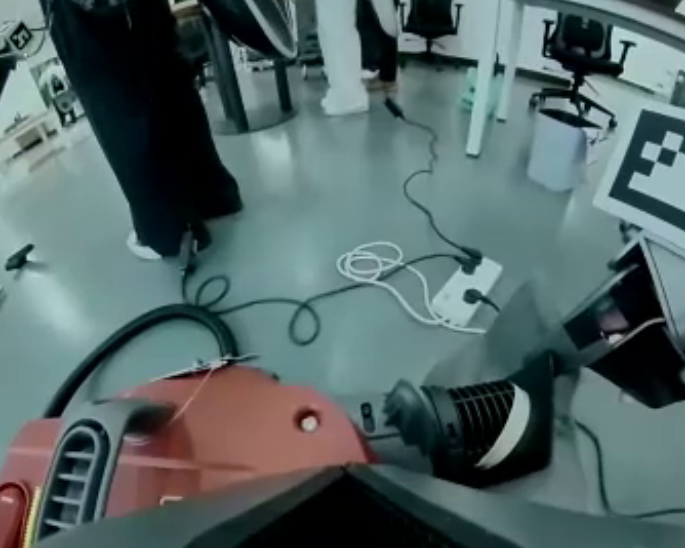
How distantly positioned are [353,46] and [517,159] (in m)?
1.043

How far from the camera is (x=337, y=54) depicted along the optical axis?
153.9 cm

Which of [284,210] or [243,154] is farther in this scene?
[243,154]

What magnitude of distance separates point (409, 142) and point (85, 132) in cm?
335.7

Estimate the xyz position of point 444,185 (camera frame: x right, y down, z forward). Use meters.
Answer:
(0.372, -0.331, 1.113)

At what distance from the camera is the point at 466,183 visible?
1122 mm

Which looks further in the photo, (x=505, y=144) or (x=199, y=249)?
(x=505, y=144)

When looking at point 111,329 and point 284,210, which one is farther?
point 284,210

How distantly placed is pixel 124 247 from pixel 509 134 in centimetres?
189.0

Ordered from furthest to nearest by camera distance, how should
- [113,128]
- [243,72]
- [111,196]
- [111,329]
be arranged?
[243,72] → [111,196] → [111,329] → [113,128]

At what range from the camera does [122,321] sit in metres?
0.731

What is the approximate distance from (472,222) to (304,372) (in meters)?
0.693

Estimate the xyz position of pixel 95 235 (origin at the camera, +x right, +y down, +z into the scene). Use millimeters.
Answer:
(-996, -183, 1071)

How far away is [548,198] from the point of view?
41.38 inches

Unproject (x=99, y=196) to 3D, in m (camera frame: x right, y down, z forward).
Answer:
(-1.233, -0.430, 1.350)

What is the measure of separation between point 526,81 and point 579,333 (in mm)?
3813

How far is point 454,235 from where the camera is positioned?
2.933 feet

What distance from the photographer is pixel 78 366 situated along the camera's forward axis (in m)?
0.592

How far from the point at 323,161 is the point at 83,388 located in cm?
117.4

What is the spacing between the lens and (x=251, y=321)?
0.705m

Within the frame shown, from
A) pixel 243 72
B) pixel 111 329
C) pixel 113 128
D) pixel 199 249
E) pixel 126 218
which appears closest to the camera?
pixel 113 128

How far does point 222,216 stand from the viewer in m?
1.045

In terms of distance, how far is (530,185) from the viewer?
111.4 cm
